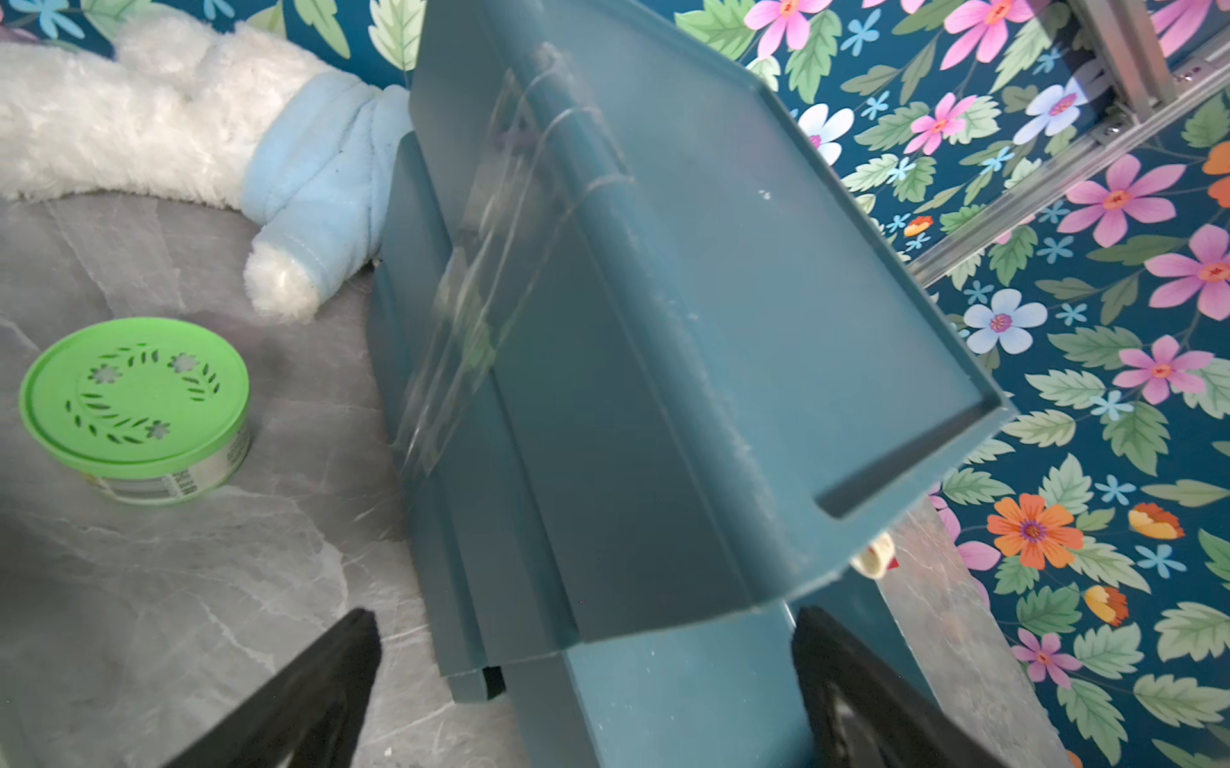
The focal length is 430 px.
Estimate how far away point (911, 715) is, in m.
0.064
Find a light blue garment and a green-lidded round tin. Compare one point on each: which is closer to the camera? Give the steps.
Light blue garment: at (321, 159), depth ≈ 24.7 cm
Green-lidded round tin: at (135, 407), depth ≈ 17.6 cm
Comparison: 17.6 < 24.7
Closer to the camera: green-lidded round tin
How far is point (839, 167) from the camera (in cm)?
52.0
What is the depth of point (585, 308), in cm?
9.9
